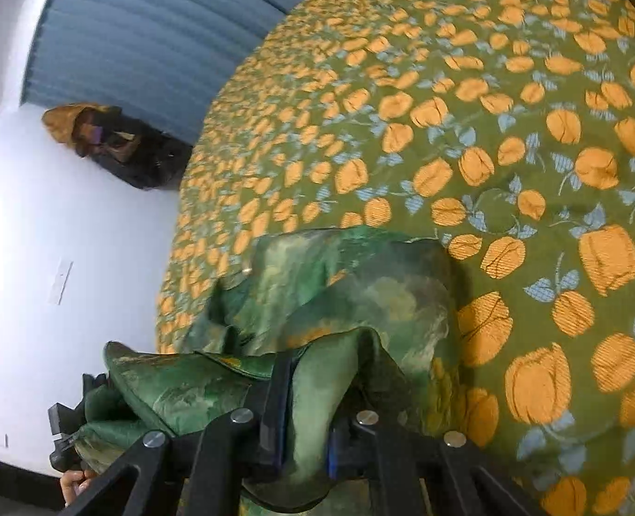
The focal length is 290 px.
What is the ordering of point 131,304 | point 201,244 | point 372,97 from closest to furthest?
point 372,97
point 201,244
point 131,304

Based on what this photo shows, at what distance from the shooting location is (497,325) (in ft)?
0.507

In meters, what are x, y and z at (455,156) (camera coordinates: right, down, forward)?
(0.129, -0.096, 0.230)

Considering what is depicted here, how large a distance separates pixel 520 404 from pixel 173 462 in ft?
0.583

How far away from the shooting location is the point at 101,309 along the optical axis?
1.449m

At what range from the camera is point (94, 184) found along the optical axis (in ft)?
5.521

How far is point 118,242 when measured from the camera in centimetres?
173.5

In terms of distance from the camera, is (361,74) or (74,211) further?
(74,211)

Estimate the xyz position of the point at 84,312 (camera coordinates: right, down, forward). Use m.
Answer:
(-1.486, 0.323, 1.333)

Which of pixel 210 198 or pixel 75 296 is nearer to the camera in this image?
pixel 210 198

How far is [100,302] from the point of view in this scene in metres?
1.457

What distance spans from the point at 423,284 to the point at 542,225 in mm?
104

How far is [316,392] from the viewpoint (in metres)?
0.085

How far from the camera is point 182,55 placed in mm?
1485

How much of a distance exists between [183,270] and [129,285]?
1461mm

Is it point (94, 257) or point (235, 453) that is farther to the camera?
point (94, 257)

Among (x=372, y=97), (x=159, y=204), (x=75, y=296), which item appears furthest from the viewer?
(x=159, y=204)

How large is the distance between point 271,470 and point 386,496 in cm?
3.4

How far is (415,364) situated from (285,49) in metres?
1.038

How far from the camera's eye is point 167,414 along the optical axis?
0.104m

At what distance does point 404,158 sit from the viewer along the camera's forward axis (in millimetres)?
276

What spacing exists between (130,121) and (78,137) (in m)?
0.452

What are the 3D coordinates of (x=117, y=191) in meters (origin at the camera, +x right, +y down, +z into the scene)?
(-1.609, -0.576, 1.842)
